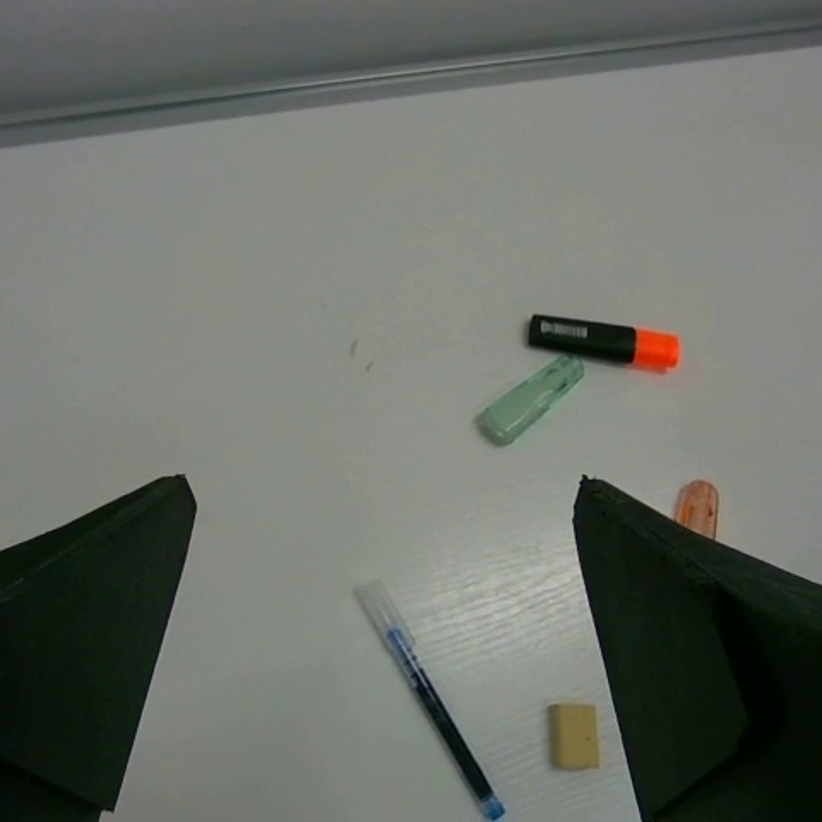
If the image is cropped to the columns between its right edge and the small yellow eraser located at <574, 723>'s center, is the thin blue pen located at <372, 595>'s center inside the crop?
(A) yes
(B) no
B
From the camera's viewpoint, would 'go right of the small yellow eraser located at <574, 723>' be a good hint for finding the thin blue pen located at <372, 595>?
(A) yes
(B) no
B
